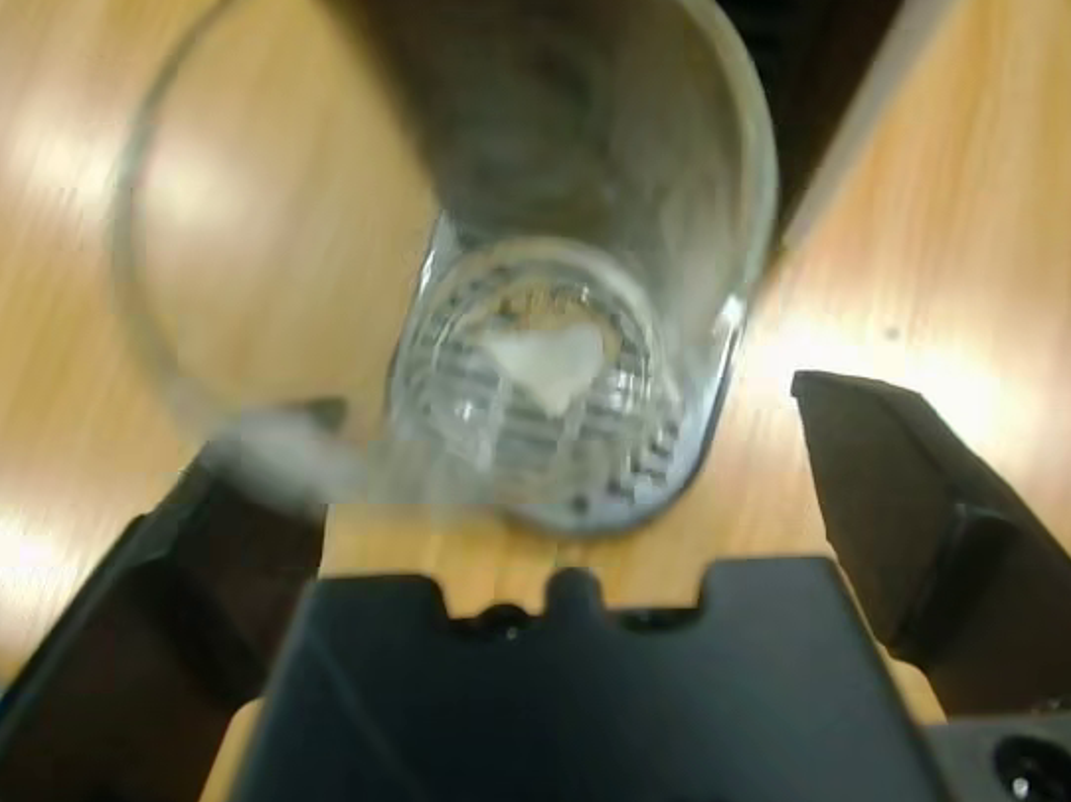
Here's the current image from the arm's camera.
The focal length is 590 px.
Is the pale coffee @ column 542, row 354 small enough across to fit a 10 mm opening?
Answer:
no
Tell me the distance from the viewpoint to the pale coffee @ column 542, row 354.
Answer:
0.143 m
